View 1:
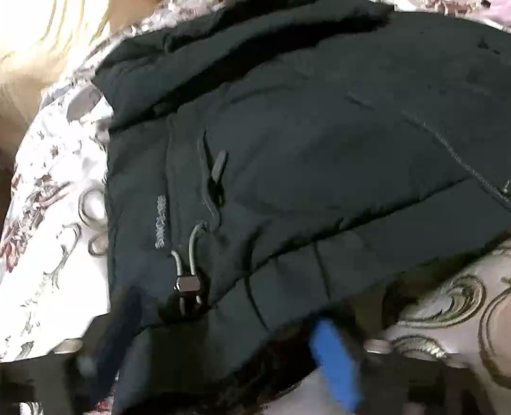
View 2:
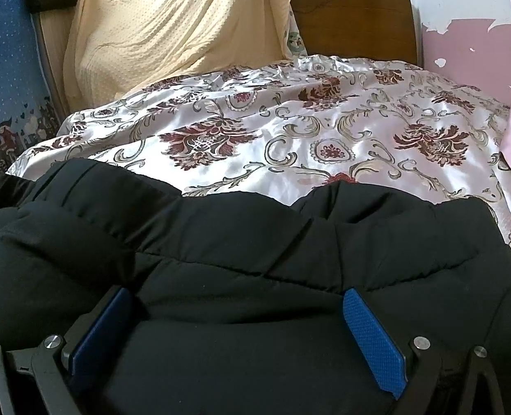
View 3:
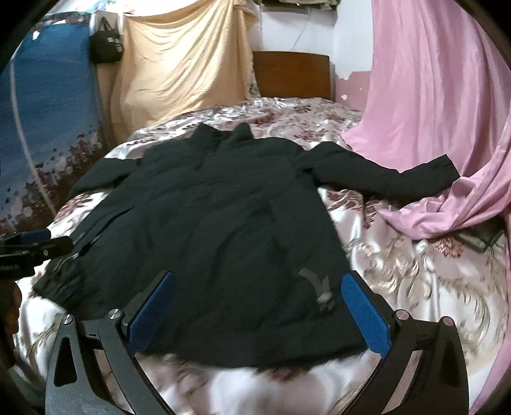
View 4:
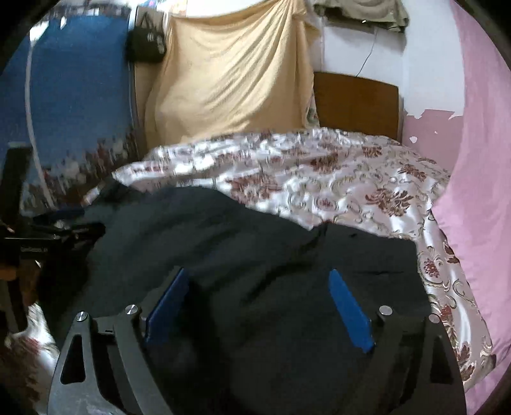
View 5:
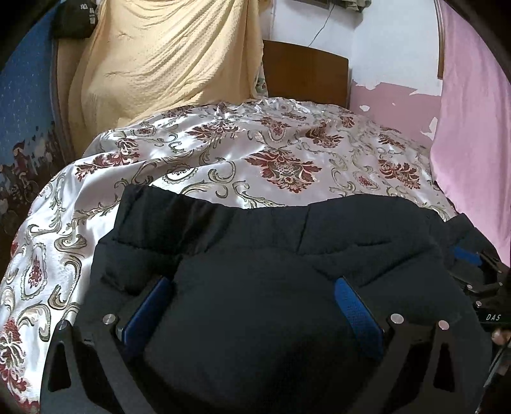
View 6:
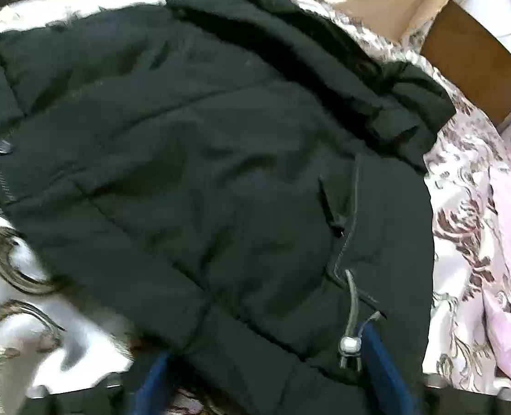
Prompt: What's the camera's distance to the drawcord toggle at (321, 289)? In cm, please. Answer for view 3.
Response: roughly 19.4 centimeters

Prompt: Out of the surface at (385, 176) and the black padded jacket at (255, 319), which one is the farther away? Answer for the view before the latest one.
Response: the surface at (385, 176)

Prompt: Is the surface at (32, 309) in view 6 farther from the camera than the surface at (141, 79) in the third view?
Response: no

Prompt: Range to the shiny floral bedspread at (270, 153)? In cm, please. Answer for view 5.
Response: roughly 39.7 centimeters

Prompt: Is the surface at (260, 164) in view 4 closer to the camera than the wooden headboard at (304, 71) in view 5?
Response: yes

